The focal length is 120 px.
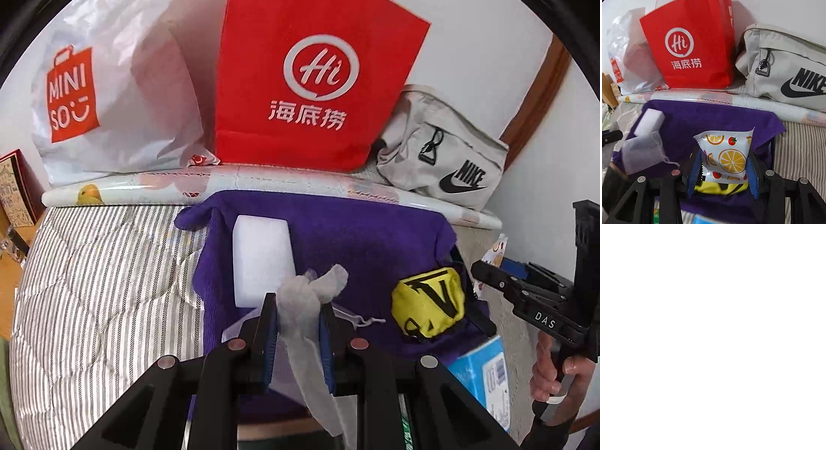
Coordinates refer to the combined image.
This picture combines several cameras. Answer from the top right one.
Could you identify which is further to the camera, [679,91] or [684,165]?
[679,91]

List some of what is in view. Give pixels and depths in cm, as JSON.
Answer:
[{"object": "white fruit-printed plastic packet", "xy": [728, 152], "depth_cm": 10.0}]

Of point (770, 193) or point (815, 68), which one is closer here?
point (770, 193)

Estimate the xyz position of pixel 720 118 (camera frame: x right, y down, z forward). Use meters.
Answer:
(0.013, 0.013, 0.250)

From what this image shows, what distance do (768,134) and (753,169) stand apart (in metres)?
0.137

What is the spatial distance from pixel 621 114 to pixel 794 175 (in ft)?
1.905

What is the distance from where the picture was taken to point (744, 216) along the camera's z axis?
0.113m

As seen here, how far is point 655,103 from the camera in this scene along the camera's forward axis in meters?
0.302

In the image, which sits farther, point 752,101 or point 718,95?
point 718,95

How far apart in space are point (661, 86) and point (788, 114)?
403 millimetres

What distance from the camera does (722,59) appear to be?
263mm

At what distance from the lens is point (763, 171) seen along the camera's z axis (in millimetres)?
71

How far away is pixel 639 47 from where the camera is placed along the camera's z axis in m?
0.285

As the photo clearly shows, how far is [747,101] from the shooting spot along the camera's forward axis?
245 mm

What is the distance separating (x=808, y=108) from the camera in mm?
208

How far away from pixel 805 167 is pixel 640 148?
342 mm

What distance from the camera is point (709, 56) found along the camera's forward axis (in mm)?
263

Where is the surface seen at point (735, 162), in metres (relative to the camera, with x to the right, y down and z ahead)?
(0.019, 0.046, 0.098)
